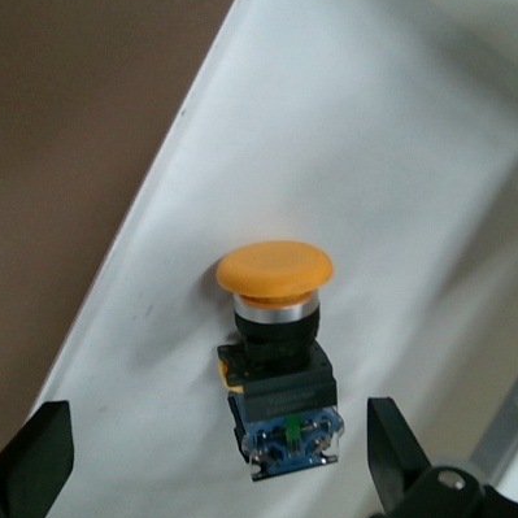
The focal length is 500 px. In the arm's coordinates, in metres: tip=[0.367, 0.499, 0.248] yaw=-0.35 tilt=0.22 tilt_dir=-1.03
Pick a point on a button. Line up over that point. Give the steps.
Button: at (275, 352)
Where the gripper would land: (208, 354)
Gap right in the picture ≈ 0.020 m
Gap up in the picture ≈ 0.015 m
Picture right, in the arm's axes = (cos(yaw), sin(yaw)) = (cos(-0.35), sin(-0.35)) = (0.939, -0.343)
Picture up, in the arm's axes = (-sin(yaw), cos(yaw)) = (0.343, 0.939)
Move = gap right × picture right + gap up × picture up = 0.020 × (0.939, -0.343) + 0.015 × (0.343, 0.939) = (0.024, 0.007) m
New position = tip + move = (0.367, 0.499) + (0.024, 0.007) = (0.391, 0.506) m
Length of the move = √(0.024² + 0.007²) = 0.025 m
Lined up already (within 0.02 m)? 0.025 ≥ 0.02, so no
